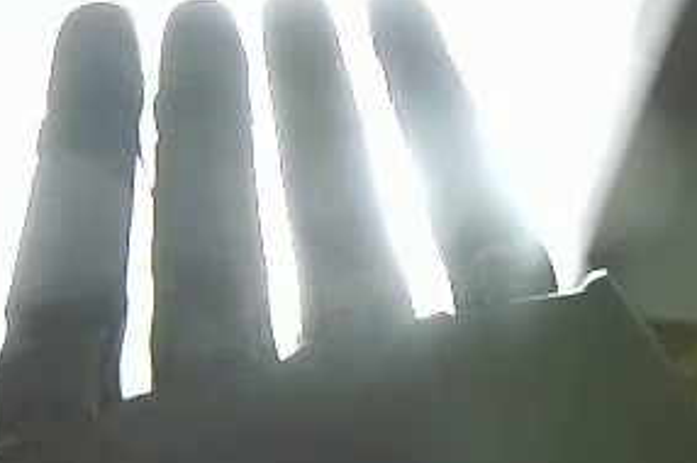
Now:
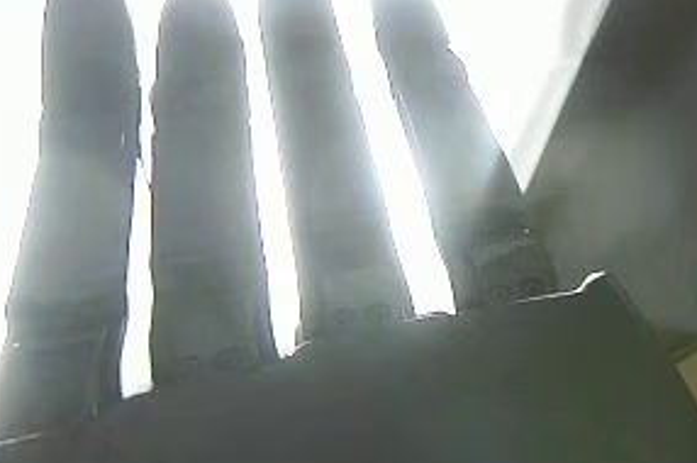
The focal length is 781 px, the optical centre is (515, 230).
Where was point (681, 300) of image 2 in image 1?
out of view
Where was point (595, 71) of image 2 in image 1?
[668, 70]
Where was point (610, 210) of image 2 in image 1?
[684, 215]
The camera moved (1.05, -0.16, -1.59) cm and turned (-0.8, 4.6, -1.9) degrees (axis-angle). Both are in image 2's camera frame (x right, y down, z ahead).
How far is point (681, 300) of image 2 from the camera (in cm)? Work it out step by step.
Same point in image 1: out of view, so can't triangulate
Depth ≈ 102.8 cm
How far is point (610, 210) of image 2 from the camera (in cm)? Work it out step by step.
Same point in image 1: (684, 215)
Lens distortion: small
Without the rotation = (684, 215) rotated by (0.8, -4.6, 1.9) degrees = (620, 209)
Shift in x = 620 − 610 = 10 px
Pixels from centre = 620 − 515 = 105 px
Depth = (focal length × move right − pixels from centre × move ahead) ÷ shift = (781 × 1.05 − 105 × (-1.59)) ÷ 10 = (820.05 − (-166.95)) ÷ 10 = 987 ÷ 10 = 98.7 cm
